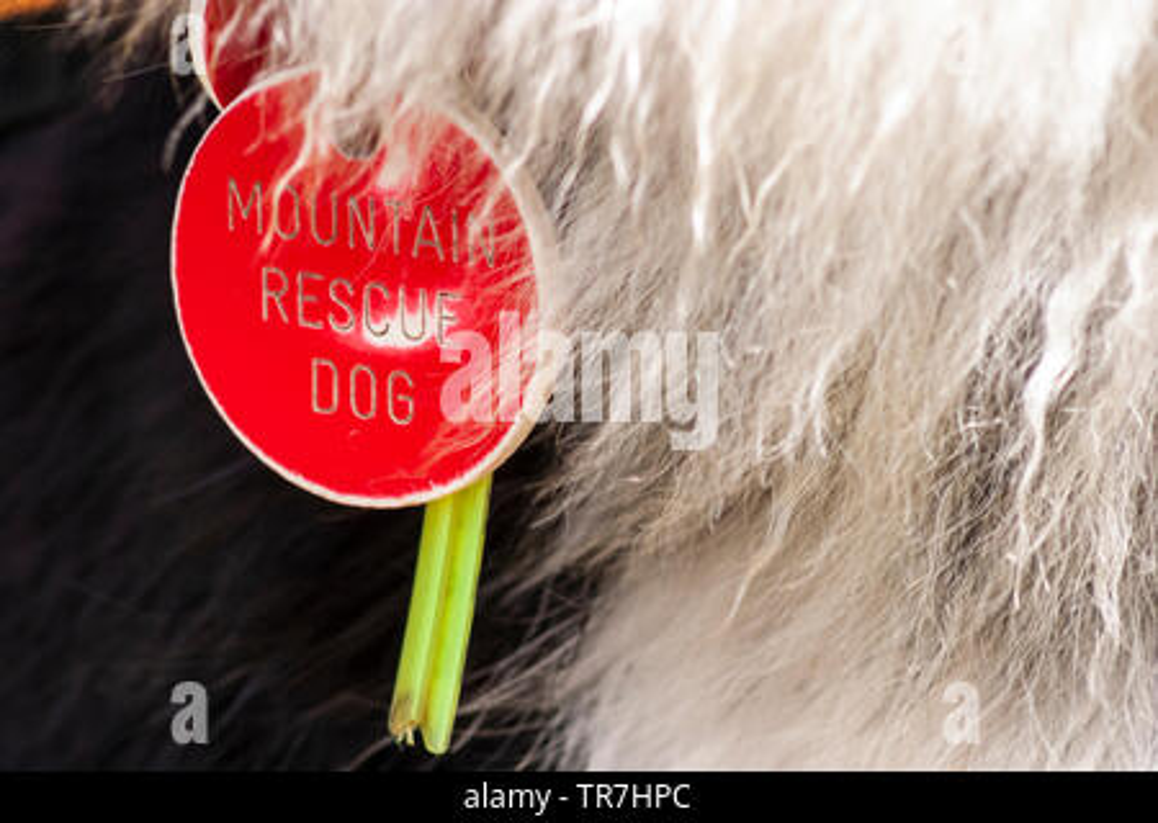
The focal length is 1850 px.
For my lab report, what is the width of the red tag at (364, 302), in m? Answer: That'd be about 0.032 meters.
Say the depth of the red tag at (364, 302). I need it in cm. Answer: Depth: 13.3 centimeters.
